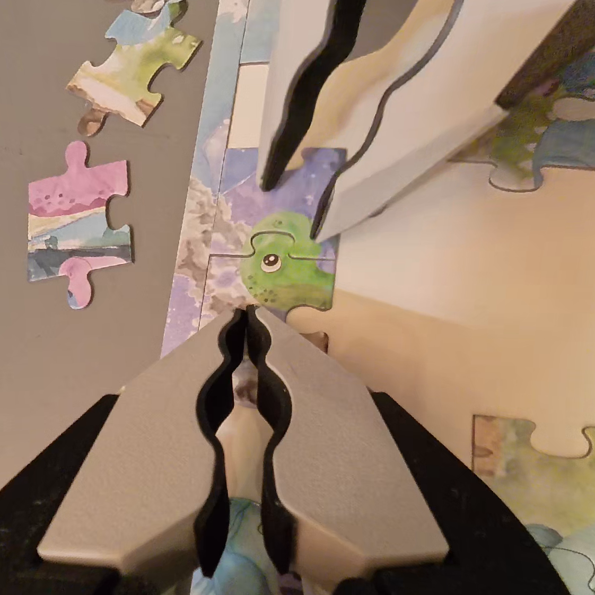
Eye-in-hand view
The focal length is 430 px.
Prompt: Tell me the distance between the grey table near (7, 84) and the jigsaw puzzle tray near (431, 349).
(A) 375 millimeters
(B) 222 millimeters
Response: B

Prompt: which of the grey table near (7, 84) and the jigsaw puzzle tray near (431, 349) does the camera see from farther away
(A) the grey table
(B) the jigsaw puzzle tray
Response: A

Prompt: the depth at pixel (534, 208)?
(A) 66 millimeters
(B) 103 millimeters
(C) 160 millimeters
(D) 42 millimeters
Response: C

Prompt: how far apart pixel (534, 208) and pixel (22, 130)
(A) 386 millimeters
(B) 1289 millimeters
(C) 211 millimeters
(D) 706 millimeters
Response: C

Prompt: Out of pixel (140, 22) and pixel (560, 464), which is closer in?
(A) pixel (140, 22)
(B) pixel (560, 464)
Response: B

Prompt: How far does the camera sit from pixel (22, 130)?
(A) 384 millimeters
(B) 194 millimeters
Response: B

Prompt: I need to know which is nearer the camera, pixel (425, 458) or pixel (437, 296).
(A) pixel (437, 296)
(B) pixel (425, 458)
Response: B

